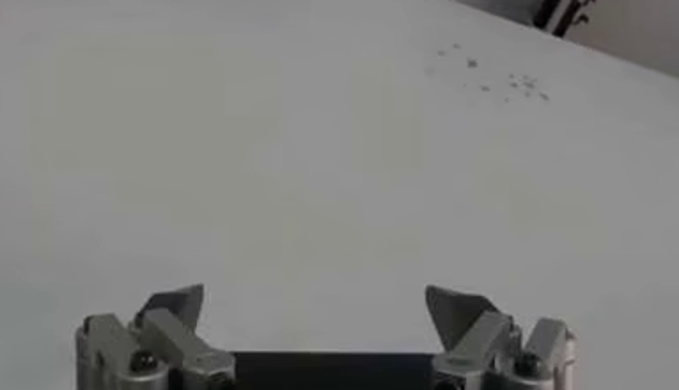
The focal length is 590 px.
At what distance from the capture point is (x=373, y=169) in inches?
14.90

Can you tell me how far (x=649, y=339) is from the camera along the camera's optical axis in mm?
342

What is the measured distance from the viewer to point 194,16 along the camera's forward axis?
1.491ft

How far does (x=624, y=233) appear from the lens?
415mm

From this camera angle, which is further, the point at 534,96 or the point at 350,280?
the point at 534,96

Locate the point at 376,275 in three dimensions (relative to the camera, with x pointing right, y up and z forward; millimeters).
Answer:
(19, -42, 311)

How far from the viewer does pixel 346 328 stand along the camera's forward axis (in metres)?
0.279

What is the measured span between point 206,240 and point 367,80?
22.4 cm

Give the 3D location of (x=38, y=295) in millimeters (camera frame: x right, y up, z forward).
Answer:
(-127, -42, 238)

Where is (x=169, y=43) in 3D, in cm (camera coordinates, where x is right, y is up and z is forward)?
(-12.4, 11.0, 41.4)

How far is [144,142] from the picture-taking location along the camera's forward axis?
0.328 metres

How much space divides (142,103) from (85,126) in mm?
42

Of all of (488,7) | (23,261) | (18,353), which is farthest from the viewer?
(488,7)

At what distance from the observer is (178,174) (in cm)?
31.8

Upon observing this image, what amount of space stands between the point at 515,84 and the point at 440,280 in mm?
285

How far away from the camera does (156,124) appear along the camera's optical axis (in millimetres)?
344

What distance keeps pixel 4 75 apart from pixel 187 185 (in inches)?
5.38

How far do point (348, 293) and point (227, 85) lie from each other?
0.180 m

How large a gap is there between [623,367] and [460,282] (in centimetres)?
9.1

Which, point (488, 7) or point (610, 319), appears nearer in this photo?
point (610, 319)

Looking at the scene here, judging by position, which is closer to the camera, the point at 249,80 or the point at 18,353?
the point at 18,353

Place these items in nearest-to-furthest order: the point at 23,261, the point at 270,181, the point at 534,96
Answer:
1. the point at 23,261
2. the point at 270,181
3. the point at 534,96

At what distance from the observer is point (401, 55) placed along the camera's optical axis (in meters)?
0.513
